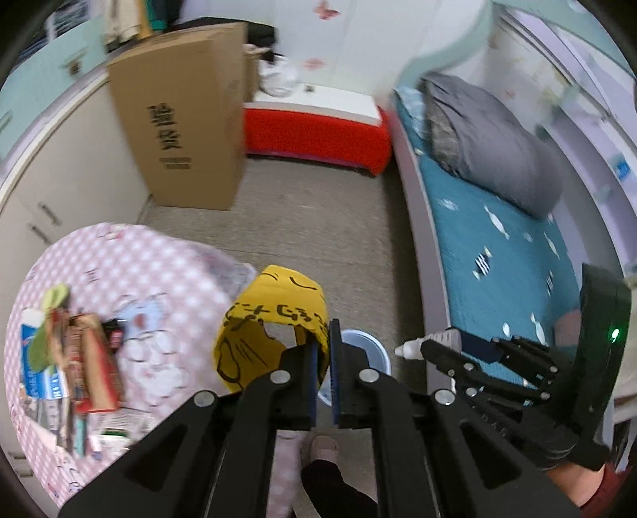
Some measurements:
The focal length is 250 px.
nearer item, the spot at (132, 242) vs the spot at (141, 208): The spot at (132, 242)
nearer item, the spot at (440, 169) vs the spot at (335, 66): The spot at (440, 169)
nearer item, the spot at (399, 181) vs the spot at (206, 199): The spot at (206, 199)
